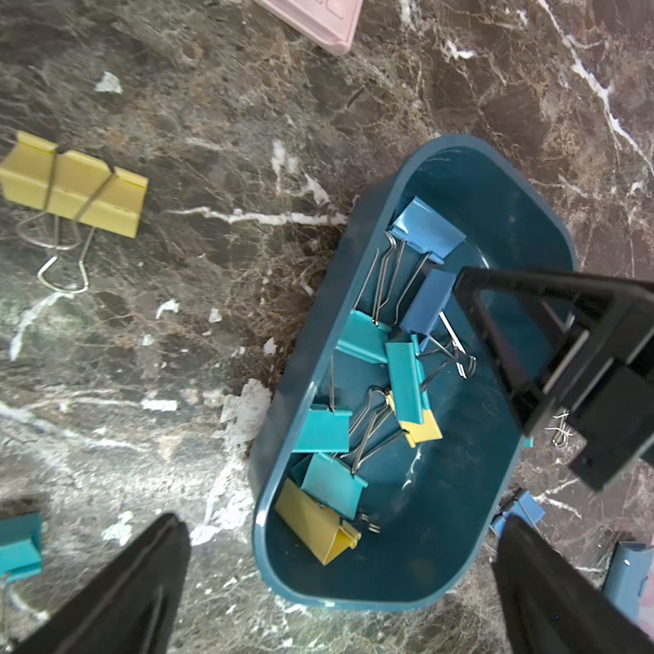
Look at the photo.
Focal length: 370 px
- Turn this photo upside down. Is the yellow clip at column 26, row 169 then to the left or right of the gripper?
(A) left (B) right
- B
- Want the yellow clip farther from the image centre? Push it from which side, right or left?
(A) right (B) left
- A
